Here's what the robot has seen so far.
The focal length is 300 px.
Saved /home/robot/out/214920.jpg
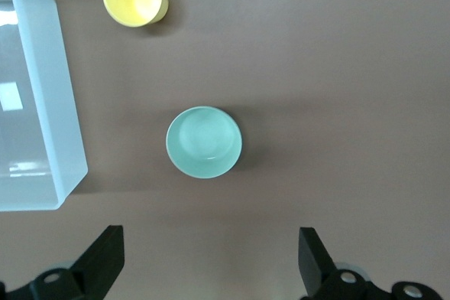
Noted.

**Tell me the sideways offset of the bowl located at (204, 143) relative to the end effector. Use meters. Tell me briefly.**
Around 0.038 metres to the left.

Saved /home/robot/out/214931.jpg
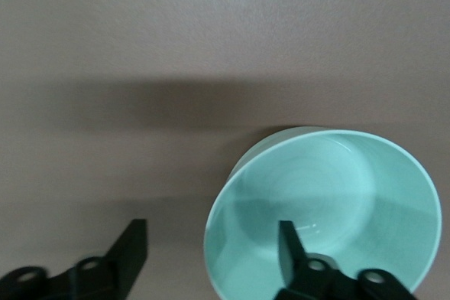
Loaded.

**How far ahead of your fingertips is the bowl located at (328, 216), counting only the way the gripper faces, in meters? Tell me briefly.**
0.034 metres from the fingertips.

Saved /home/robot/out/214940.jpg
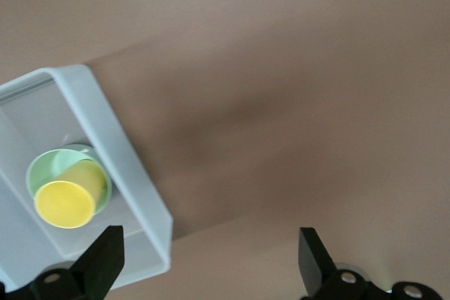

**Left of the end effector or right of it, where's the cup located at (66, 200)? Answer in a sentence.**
I'm going with left.

